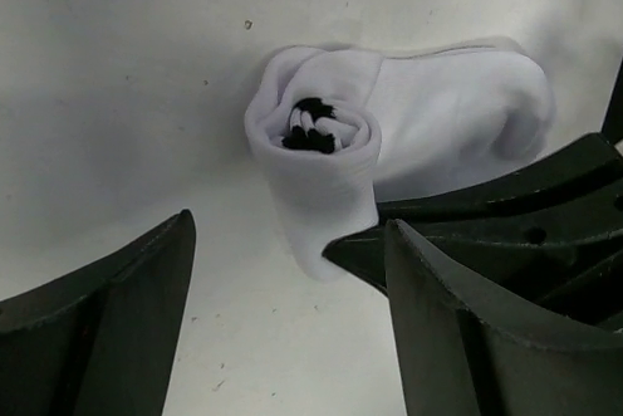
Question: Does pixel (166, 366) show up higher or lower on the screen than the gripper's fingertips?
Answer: In the picture, pixel (166, 366) appears lower than the gripper's fingertips.

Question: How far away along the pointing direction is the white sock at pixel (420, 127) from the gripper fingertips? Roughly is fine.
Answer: Around 9 centimetres to go.

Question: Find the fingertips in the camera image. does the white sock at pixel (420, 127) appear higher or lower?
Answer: The white sock at pixel (420, 127) is higher in the camera image.

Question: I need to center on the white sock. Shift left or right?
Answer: Right, as far as I can tell.

